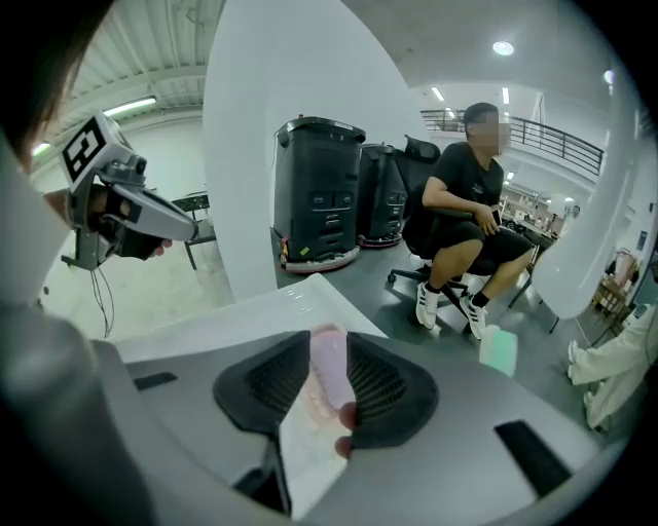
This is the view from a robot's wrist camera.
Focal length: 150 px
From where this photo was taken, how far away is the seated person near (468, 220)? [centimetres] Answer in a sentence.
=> The seated person near (468, 220) appears at a camera distance of 51.3 centimeters.
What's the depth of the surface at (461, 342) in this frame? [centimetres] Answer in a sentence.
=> The estimated depth of the surface at (461, 342) from the camera is 64.3 centimeters.
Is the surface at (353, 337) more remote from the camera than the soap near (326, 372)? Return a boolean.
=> False
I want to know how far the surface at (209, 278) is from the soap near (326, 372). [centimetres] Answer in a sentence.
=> The distance of the surface at (209, 278) from the soap near (326, 372) is about 176.1 centimeters.
